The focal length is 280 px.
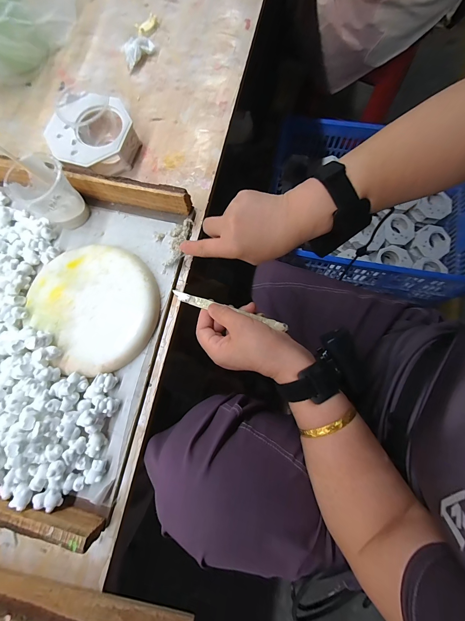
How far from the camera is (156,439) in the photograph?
325 mm

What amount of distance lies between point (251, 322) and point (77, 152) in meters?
0.336

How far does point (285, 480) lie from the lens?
0.256 m

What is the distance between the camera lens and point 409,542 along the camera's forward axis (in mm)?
210

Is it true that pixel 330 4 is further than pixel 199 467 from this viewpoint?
Yes

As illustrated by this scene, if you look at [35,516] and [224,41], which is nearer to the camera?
[35,516]

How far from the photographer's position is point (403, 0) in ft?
2.273

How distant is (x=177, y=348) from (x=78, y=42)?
587 millimetres

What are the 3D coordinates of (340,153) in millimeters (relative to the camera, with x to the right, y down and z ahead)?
(385, -559, 981)

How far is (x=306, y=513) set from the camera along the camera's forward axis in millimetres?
254

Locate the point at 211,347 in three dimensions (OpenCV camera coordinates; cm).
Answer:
(-2.3, 4.1, 31.0)

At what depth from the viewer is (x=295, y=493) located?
0.256 meters

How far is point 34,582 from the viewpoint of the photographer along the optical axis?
0.287 meters

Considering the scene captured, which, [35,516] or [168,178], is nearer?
[35,516]

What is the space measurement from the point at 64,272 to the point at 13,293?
65 millimetres

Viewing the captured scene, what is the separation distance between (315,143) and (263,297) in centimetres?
74.7

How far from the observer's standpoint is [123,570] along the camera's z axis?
30.82 inches

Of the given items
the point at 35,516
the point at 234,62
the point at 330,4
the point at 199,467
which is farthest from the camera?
the point at 330,4

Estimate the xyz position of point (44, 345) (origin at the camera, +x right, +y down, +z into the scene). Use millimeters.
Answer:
(-215, 40, 315)

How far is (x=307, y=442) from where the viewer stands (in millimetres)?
276

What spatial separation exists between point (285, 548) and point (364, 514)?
0.074 metres

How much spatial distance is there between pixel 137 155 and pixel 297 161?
78.9cm

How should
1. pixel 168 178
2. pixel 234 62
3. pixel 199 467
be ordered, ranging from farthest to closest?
pixel 234 62 → pixel 168 178 → pixel 199 467
